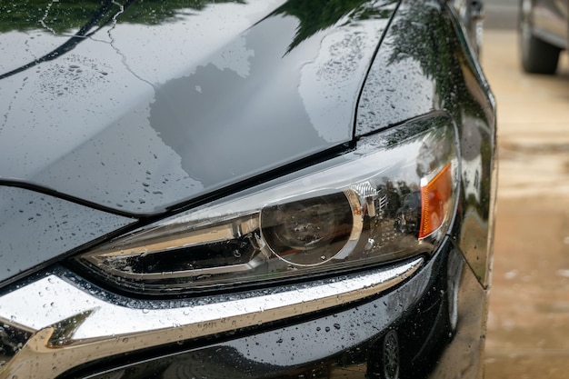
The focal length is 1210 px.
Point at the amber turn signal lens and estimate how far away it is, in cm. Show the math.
Position in the image: (435, 201)
Opposite edges: (424, 237), (447, 164)
Size in pixels = √((447 - 424)² + (237 - 164)²) = 77 px
Actual size ≈ 10.6 cm
Depth = focal length × actual size / size in pixels = 1210 × 10.6 / 77 = 166.6 cm
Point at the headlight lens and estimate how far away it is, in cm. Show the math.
Position in the image: (301, 221)
Opposite edges: (91, 273), (456, 174)
Size in pixels = √((456 - 91)² + (273 - 174)²) = 378 px
Actual size ≈ 49.7 cm
Depth = focal length × actual size / size in pixels = 1210 × 49.7 / 378 = 159.1 cm
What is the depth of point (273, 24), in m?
1.823
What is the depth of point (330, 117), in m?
1.649
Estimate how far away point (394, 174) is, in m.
1.629
